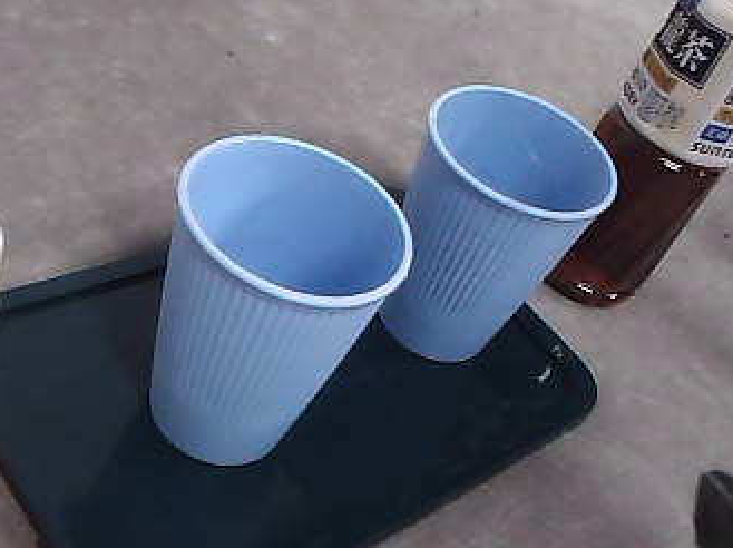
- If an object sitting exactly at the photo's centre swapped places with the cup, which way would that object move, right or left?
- right
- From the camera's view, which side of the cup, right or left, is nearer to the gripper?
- left
